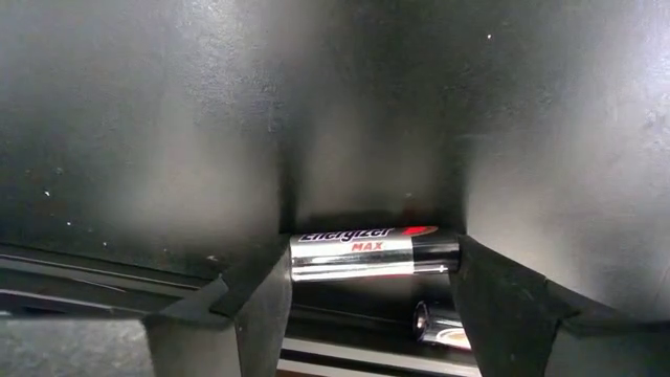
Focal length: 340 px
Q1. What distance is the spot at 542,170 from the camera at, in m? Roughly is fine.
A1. 0.10 m from the camera.

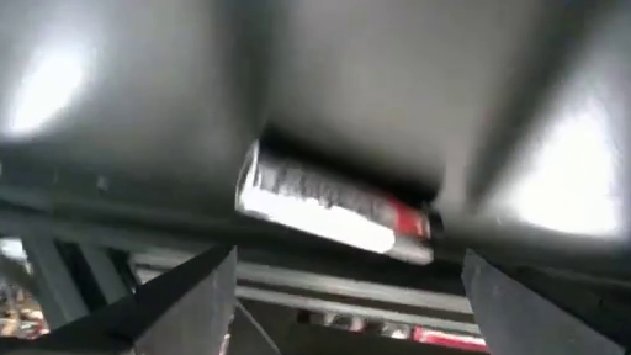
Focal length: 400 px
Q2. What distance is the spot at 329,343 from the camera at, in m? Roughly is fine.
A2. 0.44 m from the camera.

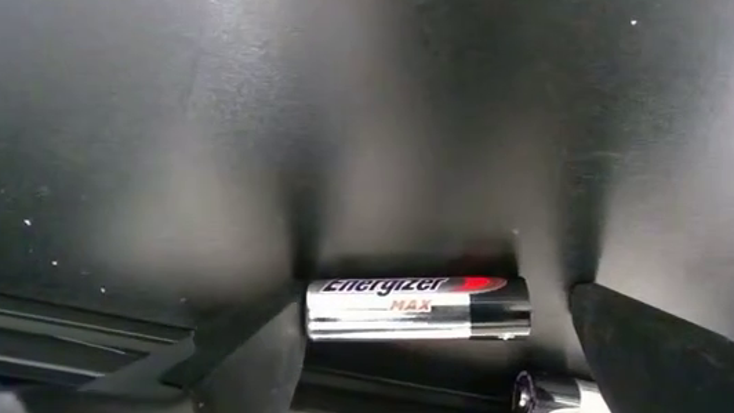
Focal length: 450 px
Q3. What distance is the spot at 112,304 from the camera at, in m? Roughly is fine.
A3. 0.12 m from the camera.

